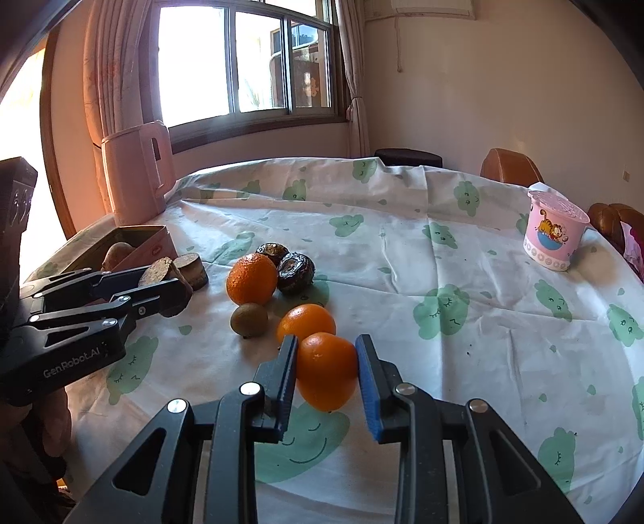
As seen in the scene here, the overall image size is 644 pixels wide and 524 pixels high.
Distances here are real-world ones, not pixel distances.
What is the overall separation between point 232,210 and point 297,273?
0.247 meters

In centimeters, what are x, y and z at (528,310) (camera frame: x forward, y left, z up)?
(17.7, -19.8, -3.2)

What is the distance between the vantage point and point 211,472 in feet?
0.131

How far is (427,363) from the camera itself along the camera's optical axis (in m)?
0.150

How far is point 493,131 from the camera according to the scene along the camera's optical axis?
60.55 inches

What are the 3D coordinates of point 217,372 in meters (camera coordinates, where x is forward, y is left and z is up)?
(0.152, 0.075, -0.066)

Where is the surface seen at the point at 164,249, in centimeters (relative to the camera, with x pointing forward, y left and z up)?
(25.5, 19.5, 3.4)

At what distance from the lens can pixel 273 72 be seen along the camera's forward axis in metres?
1.324

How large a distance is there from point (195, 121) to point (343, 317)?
144.6cm

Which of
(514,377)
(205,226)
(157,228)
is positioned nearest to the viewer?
(514,377)

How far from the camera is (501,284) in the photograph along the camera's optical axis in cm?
20.9

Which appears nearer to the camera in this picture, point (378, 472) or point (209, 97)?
point (378, 472)

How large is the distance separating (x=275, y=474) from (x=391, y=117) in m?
2.646

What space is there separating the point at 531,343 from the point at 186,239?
432mm

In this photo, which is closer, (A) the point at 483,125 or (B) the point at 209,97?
(B) the point at 209,97

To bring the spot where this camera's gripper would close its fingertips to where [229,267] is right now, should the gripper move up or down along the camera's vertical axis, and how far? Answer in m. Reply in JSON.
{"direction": "up", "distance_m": 0.048}

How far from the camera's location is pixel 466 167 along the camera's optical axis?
1.885m

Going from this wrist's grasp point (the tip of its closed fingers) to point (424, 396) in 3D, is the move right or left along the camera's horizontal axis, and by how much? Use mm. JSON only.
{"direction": "right", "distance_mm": 32}

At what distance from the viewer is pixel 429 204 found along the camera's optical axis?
33.9 cm

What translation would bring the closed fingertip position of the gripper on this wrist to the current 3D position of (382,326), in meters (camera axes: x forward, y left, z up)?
(0.052, -0.043, 0.000)

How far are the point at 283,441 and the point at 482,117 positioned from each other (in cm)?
253.3

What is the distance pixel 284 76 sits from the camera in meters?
1.396

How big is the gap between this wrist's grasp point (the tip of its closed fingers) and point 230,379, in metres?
0.075

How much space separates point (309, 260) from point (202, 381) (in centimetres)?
13.3

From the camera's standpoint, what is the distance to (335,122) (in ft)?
6.278

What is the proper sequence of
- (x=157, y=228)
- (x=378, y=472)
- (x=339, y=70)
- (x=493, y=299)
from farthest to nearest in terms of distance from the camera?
1. (x=339, y=70)
2. (x=157, y=228)
3. (x=493, y=299)
4. (x=378, y=472)
